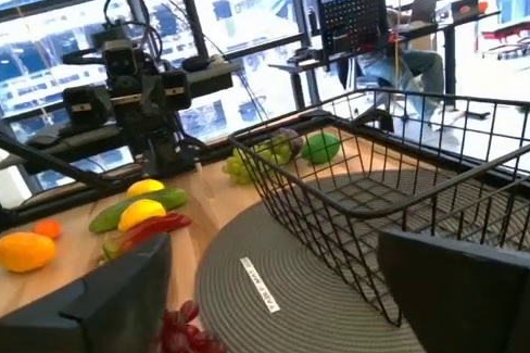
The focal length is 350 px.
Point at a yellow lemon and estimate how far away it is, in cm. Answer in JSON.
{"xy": [143, 210], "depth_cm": 52.2}
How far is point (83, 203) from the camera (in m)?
0.72
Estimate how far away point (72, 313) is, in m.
0.06
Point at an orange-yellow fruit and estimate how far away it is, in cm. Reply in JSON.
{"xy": [23, 249], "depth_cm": 49.9}
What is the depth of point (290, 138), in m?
0.59
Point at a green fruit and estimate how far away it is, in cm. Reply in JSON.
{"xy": [322, 146], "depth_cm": 59.8}
